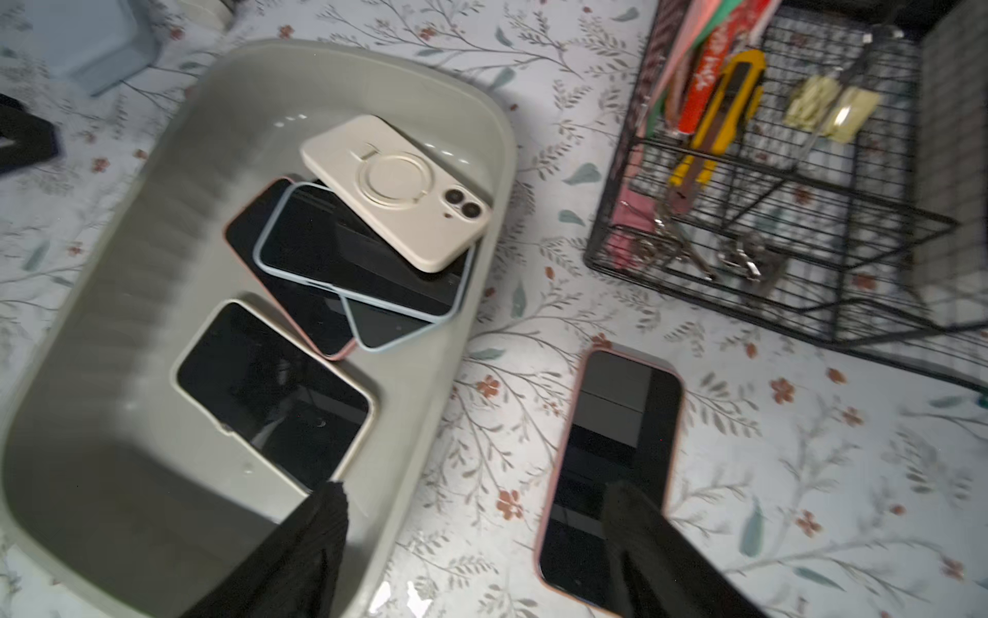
Operator: Along the tool's pointing axis, how far past the tip is the pink phone at pixel (x=615, y=428)?
[A] 5.5 cm [B] 11.8 cm [C] 2.5 cm
Robot: B
Operator: Looking at the image, how far left or right of the fingertips is the pink phone at pixel (x=615, y=428)?
[A] left by 9.4 cm [B] right by 9.4 cm
Robot: B
